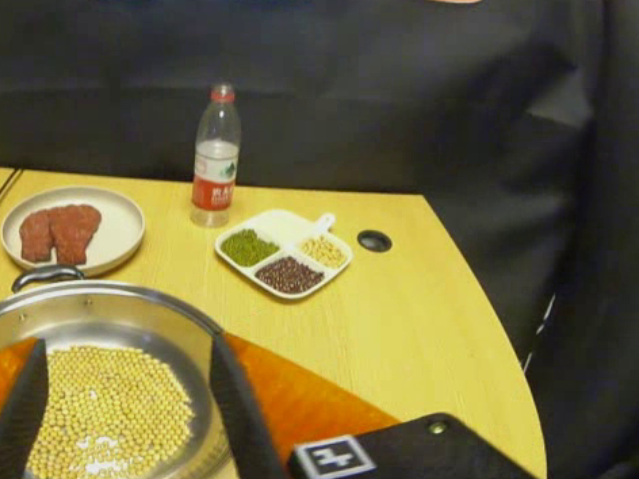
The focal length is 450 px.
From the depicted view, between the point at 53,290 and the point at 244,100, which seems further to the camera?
the point at 244,100

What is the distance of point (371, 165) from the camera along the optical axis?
77.6cm

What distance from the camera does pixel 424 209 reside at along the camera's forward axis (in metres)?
0.785

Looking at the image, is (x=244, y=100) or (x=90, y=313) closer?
(x=90, y=313)

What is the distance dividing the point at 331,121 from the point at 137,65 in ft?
1.099

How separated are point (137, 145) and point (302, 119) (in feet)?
0.940

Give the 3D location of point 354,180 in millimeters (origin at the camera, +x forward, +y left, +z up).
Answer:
(789, -65, 116)

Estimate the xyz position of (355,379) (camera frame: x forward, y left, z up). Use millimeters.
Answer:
(451, -51, -167)

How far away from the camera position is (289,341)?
481 millimetres

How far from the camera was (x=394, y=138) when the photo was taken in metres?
0.751

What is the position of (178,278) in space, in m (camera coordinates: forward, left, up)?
(0.532, 0.176, -0.058)

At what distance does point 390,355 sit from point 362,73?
47.5 cm

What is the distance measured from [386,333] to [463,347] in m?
0.107

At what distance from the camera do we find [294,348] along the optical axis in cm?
47.5

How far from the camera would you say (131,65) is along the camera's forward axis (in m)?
0.574

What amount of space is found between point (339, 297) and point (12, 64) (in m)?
0.642

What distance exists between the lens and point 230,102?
555 mm

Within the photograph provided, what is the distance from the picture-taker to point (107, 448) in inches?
12.14

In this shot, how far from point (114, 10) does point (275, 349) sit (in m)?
0.577

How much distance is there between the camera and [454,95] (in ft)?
2.356

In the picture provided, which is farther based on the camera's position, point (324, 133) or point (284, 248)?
point (324, 133)
